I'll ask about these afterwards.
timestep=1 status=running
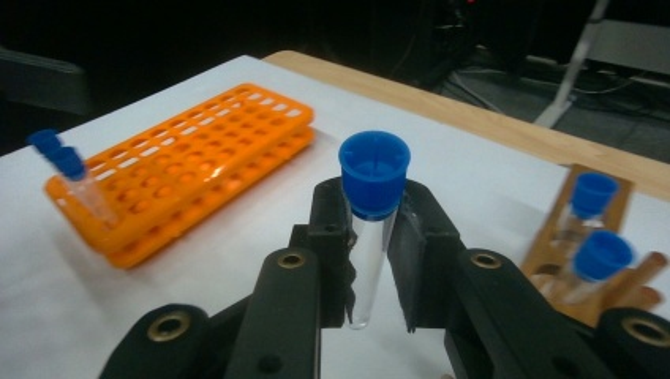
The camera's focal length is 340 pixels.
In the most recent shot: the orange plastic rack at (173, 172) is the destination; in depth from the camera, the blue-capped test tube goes farther
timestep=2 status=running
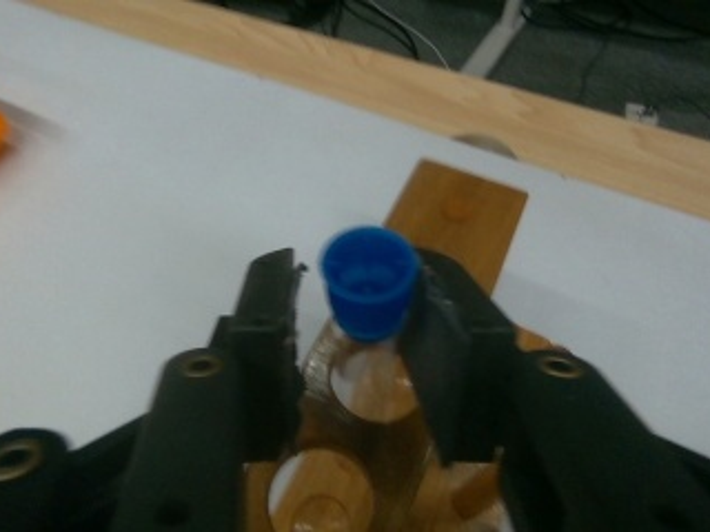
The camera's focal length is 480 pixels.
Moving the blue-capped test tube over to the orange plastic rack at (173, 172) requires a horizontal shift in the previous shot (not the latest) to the left.
